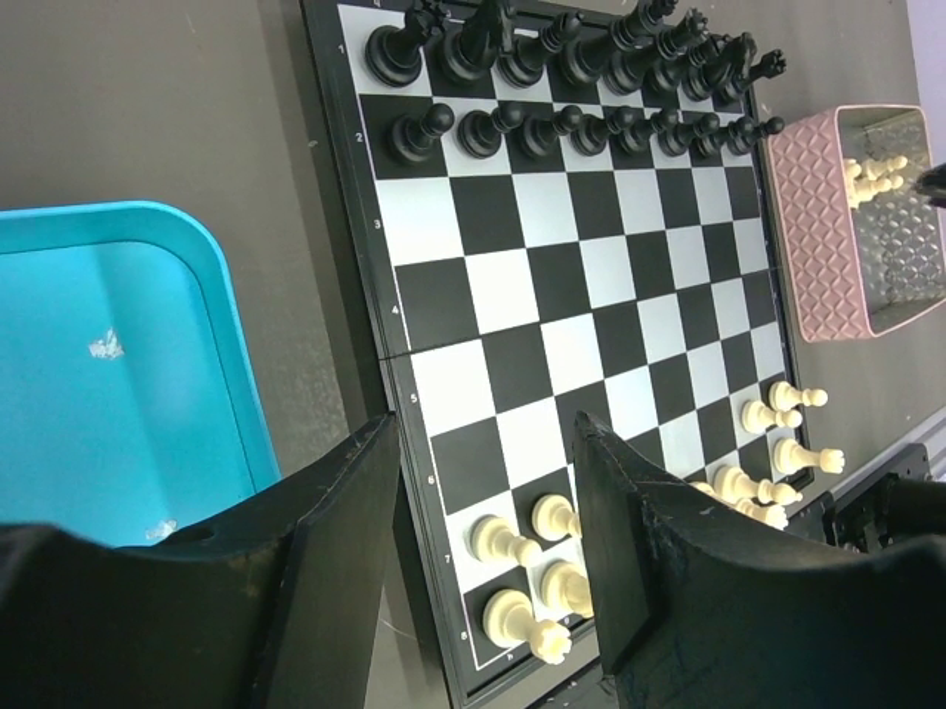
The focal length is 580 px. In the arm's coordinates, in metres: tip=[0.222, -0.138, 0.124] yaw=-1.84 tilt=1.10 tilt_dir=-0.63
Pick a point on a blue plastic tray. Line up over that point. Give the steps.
Blue plastic tray: at (136, 436)
Going straight down, the gripper lands at: (336, 426)
Offset right in the image ≈ -0.073 m
Offset up in the image ≈ -0.002 m
Image right, in the arm's axes = (cos(yaw), sin(yaw)) = (cos(-1.84), sin(-1.84)) = (-0.266, -0.964)
Image up, in the arm's axes = (-sin(yaw), cos(yaw)) = (0.964, -0.266)
Move = offset right × image right + offset up × image up = -0.073 × (-0.266, -0.964) + (-0.002) × (0.964, -0.266) = (0.017, 0.071) m
Goal = tip + move = (0.222, -0.138) + (0.017, 0.071) = (0.239, -0.067) m
Length of the move = √(0.017² + 0.071²) = 0.073 m
Already lined up (within 0.02 m)? 0.073 ≥ 0.02, so no
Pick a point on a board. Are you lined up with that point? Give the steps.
Board: at (540, 291)
Going straight down, the gripper lands at: (336, 426)
Offset right in the image ≈ 0.092 m
Offset up in the image ≈ 0.065 m
Image right, in the arm's axes = (cos(yaw), sin(yaw)) = (cos(-1.84), sin(-1.84)) = (-0.266, -0.964)
Image up, in the arm's axes = (-sin(yaw), cos(yaw)) = (0.964, -0.266)
Move = offset right × image right + offset up × image up = 0.092 × (-0.266, -0.964) + 0.065 × (0.964, -0.266) = (0.038, -0.106) m
Goal = tip + move = (0.222, -0.138) + (0.038, -0.106) = (0.260, -0.244) m
Length of the move = √(0.038² + (-0.106)²) = 0.113 m
Lined up (within 0.02 m)? 0.113 ≥ 0.02, so no
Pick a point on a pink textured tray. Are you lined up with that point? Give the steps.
Pink textured tray: at (846, 294)
Going straight down, the gripper lands at: (336, 426)
Offset right in the image ≈ 0.370 m
Offset up in the image ≈ 0.094 m
Image right, in the arm's axes = (cos(yaw), sin(yaw)) = (cos(-1.84), sin(-1.84)) = (-0.266, -0.964)
Image up, in the arm's axes = (-sin(yaw), cos(yaw)) = (0.964, -0.266)
Move = offset right × image right + offset up × image up = 0.370 × (-0.266, -0.964) + 0.094 × (0.964, -0.266) = (-0.008, -0.382) m
Goal = tip + move = (0.222, -0.138) + (-0.008, -0.382) = (0.214, -0.520) m
Length of the move = √((-0.008)² + (-0.382)²) = 0.382 m
Lined up (within 0.02 m)? 0.382 ≥ 0.02, so no
